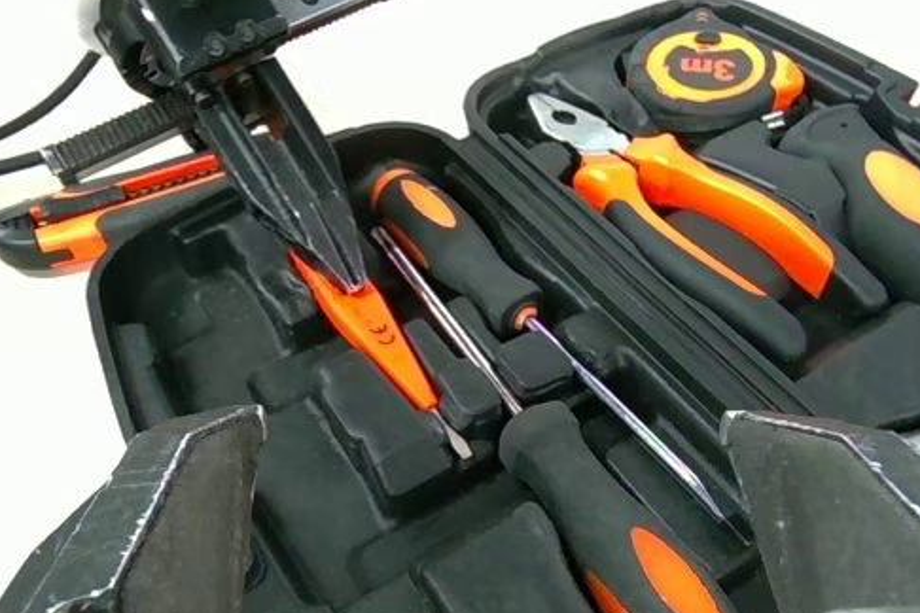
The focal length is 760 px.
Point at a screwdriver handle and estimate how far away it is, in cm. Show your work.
Position in the image: (636, 572)
Edge pixels: (579, 570), (648, 511)
Apparent span = √((648 − 579)² + (570 − 511)²) = 91 px
Physical span ≈ 2.3 cm
Depth = focal length × physical span / apparent span = 760 × 2.3 / 91 = 19.2 cm
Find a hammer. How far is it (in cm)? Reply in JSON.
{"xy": [919, 241], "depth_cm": 22.4}
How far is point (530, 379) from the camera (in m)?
0.214
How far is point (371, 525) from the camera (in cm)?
21.1
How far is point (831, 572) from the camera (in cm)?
7.7
